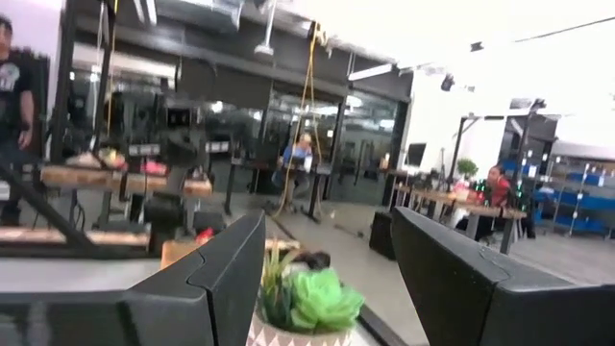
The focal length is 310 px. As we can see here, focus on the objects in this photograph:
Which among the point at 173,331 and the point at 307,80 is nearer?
the point at 173,331

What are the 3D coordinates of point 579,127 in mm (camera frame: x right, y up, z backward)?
(3977, 615, -4498)

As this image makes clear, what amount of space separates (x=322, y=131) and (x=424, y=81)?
6.590 feet

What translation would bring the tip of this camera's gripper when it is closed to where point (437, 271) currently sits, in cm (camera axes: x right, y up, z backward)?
(2.2, -0.7, 3.1)

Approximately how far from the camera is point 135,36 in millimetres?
4028

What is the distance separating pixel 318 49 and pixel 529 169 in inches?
143.23

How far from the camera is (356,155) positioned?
17.349 feet

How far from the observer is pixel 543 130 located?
454.3 cm

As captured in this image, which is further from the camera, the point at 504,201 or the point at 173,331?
the point at 504,201

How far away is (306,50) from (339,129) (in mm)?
1329

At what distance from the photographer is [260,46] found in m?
4.43

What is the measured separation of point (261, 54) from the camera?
457.0 cm

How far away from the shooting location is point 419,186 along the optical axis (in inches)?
151.47

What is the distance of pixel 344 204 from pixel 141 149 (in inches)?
193.62

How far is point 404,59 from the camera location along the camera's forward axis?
4.67 meters

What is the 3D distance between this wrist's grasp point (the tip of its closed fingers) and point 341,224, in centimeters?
459.1

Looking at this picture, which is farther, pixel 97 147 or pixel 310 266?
pixel 97 147

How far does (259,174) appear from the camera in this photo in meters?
4.68

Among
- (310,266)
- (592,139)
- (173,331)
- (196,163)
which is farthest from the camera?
(592,139)

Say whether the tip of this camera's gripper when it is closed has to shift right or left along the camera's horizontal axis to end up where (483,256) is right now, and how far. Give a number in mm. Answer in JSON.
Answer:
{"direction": "right", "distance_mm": 29}

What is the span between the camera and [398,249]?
0.10 m

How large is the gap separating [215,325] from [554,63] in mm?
5132

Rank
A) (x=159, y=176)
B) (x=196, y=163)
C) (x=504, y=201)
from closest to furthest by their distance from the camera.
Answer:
(x=196, y=163), (x=159, y=176), (x=504, y=201)

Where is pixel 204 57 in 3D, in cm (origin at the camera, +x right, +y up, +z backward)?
(-140.8, 155.6, -431.5)

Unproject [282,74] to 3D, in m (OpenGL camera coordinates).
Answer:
(-0.347, 1.433, -4.714)

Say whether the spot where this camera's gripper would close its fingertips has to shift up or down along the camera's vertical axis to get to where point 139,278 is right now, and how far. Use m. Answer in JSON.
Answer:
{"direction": "down", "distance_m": 0.194}

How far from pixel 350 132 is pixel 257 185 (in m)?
1.78
